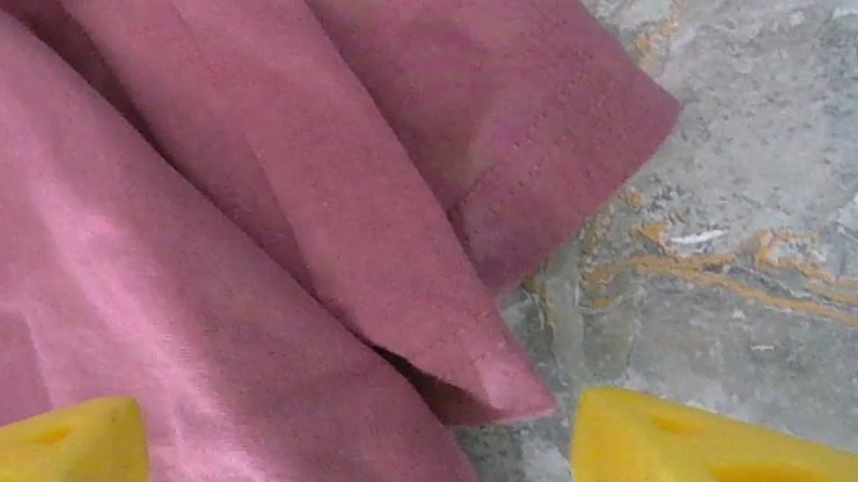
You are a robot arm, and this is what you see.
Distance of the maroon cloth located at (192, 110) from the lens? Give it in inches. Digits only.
6.1
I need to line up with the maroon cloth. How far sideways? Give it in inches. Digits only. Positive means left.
1.4
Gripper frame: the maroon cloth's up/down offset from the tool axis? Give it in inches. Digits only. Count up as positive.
0.6
